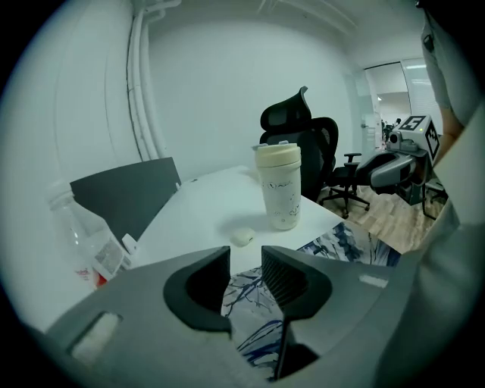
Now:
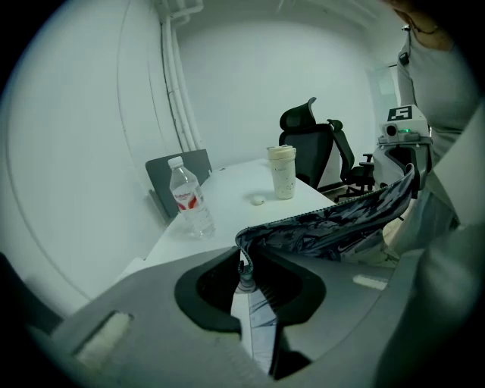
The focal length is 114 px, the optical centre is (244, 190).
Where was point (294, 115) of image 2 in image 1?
[278, 111]
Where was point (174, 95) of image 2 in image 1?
[134, 93]
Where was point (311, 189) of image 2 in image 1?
[317, 207]
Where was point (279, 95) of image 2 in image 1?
[256, 95]
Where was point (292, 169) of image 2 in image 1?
[298, 183]
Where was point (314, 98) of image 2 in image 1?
[306, 88]
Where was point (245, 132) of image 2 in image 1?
[220, 136]
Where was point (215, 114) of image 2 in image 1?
[184, 115]
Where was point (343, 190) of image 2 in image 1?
[326, 192]
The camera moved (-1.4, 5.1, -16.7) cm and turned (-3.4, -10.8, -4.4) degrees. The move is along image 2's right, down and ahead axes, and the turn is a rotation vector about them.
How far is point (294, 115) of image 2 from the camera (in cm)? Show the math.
In image 1: (278, 111)
Lens distortion: too large to triangulate
Estimated depth ≈ 57.9 cm
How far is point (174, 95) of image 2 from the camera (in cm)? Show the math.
In image 1: (134, 93)
Lens distortion: too large to triangulate
Estimated depth ≈ 66.5 cm
